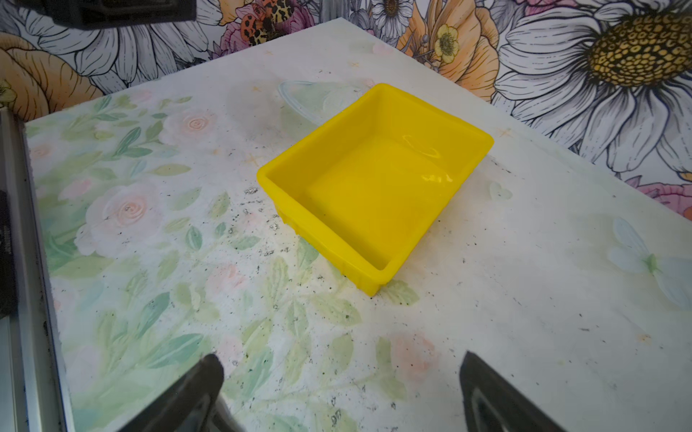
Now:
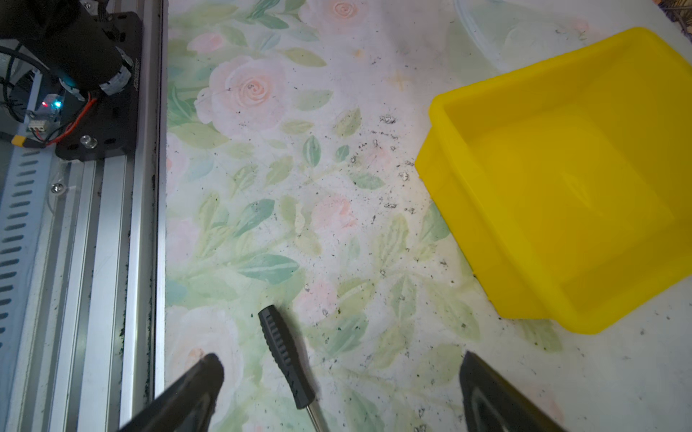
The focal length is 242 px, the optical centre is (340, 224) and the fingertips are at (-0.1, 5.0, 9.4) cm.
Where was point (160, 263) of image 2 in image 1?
[65, 400]
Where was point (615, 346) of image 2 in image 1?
[450, 278]
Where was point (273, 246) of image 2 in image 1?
[176, 330]
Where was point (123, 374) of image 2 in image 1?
out of view
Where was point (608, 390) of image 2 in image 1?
[455, 310]
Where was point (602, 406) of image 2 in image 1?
[455, 324]
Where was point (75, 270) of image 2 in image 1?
out of view
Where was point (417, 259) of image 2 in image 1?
[300, 284]
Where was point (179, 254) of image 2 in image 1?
[83, 381]
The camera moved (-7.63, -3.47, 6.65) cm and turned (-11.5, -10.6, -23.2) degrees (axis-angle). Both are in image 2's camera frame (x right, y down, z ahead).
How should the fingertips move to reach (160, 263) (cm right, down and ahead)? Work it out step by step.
Same point in image 1: (65, 400)
Lens distortion: small, but non-square pixels can throw off triangulation
Depth ≈ 21.8 cm
Right of the camera ≈ -16.2 cm
Down from the camera ≈ 3.3 cm
From the fingertips = (right, down, depth) - fingertips = (-16.2, 3.3, 21.8) - (-0.1, 5.0, 9.4) = (-16.1, -1.7, 12.4) cm
Between the fingers? no
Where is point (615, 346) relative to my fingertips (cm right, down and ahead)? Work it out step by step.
Same point in image 1: (450, 278)
Lens distortion: small
With the camera's turn undone = (450, 278) rotated by (11.5, 10.6, 23.2) degrees = (479, 282)
Parallax in x = 479 - 615 = -136 px
Pixels from centre = 479 - 340 = 139 px
Depth = (focal length · move right - pixels from centre · move ahead) / parallax = (242 · (-7.63) - 139 · 6.65) / (-136) = (-1846.46 - 924.35) / (-136) = -2770.81 / (-136) = 20.4 cm
Right of the camera ≈ 23.4 cm
Down from the camera ≈ 9.6 cm
From the fingertips = (right, down, depth) - fingertips = (23.4, 9.6, 20.4) - (-0.1, 5.0, 9.4) = (23.5, 4.6, 11.0) cm
Between the fingers? no
